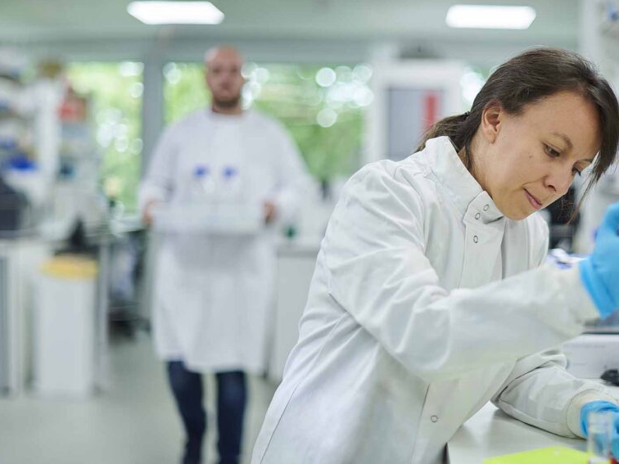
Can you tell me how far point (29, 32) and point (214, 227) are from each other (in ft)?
15.6

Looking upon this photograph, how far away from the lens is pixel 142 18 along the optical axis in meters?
5.90

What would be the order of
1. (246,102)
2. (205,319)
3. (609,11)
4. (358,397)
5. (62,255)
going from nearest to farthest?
(358,397)
(609,11)
(205,319)
(246,102)
(62,255)

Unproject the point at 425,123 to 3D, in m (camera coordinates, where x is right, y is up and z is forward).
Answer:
(0.25, 0.23, 1.50)

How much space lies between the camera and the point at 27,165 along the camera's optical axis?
5585 mm

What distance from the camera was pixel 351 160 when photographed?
6.15 metres

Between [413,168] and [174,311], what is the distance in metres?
1.87

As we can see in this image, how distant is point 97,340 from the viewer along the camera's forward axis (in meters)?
4.07

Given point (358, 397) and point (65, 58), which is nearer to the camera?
point (358, 397)

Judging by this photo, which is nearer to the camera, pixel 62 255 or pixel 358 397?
pixel 358 397

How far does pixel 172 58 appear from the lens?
21.5 ft

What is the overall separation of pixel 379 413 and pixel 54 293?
3.15 meters

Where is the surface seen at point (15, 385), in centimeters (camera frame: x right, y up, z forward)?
(-161, -84, 387)

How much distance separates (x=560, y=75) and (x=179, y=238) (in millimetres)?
2034

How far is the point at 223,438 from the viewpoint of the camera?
2741mm

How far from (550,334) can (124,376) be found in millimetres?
3881

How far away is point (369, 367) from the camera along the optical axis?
1.06 metres

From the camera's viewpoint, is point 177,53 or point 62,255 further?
point 177,53

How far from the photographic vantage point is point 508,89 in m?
1.08

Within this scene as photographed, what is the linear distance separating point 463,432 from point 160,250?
198 centimetres

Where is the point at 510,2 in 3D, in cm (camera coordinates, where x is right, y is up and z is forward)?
(149, 170, 519)

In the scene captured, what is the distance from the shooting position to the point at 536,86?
1.04 m

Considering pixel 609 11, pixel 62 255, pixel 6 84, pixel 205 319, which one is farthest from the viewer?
pixel 6 84
